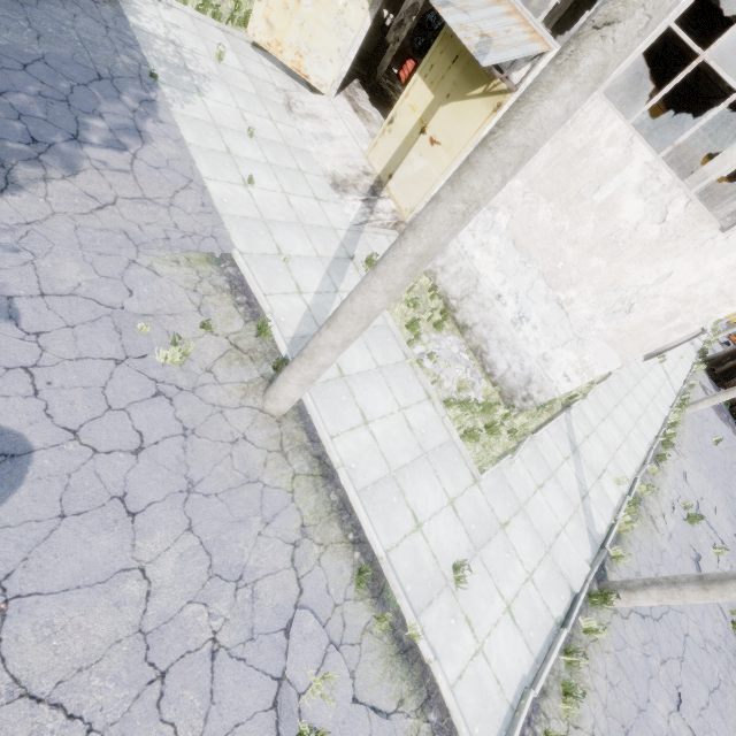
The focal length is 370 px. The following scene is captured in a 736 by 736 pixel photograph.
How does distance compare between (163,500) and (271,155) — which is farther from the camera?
(271,155)

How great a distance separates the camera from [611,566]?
902 centimetres

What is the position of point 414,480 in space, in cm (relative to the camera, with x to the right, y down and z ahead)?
(87, 208, 684)

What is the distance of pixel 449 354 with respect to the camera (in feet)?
31.1

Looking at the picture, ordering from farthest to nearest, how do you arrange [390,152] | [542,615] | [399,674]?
[390,152] > [542,615] > [399,674]

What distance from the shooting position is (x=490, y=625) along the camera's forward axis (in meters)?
6.21

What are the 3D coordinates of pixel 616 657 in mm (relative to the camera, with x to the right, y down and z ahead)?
(5111, 5938, 7555)

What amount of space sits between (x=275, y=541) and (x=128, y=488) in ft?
6.30

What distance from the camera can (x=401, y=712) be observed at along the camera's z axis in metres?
4.78

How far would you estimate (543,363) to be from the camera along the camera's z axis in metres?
9.02

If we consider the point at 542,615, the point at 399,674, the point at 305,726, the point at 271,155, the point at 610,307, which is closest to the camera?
the point at 305,726

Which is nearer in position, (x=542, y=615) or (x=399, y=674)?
(x=399, y=674)

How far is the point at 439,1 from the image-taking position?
7.79 meters

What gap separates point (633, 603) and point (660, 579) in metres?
0.81

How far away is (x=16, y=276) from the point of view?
15.6 ft

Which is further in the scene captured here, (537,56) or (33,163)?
(537,56)

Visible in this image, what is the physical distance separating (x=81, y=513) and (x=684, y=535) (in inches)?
648

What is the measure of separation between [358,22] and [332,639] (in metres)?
15.1

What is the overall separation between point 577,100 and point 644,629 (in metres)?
11.1

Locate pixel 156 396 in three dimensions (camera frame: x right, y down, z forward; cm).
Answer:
(-287, 38, 500)

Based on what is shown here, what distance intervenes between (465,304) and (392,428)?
15.7ft

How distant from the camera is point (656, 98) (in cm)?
691

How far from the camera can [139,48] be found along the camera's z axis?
859 centimetres
